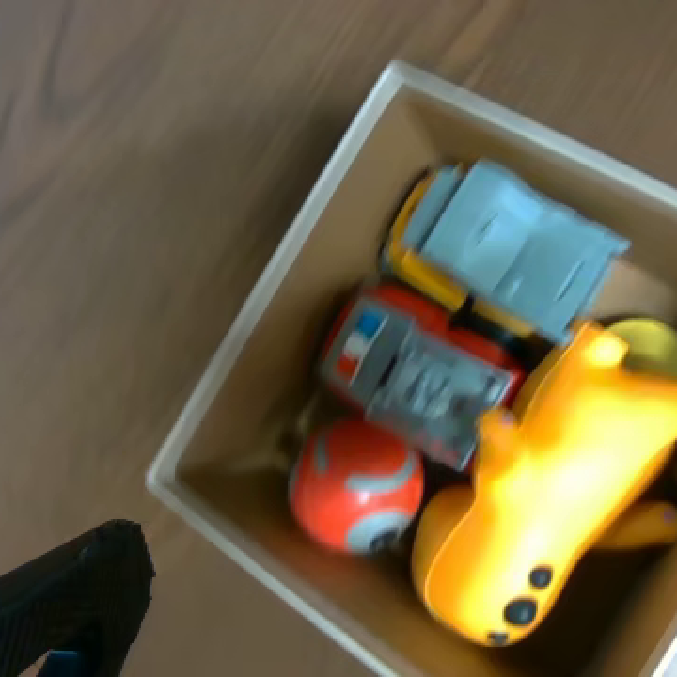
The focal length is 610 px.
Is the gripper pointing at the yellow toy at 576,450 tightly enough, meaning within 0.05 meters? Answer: No
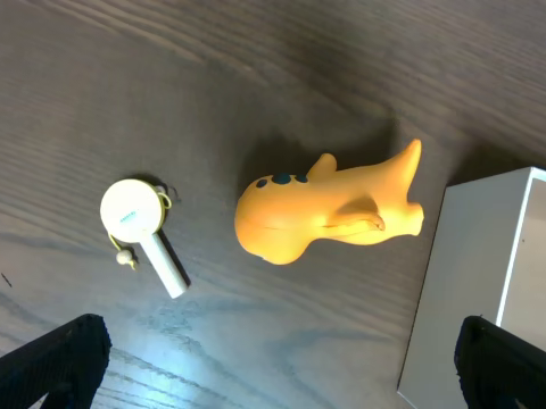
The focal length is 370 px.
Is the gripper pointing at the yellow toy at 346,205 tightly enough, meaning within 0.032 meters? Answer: No
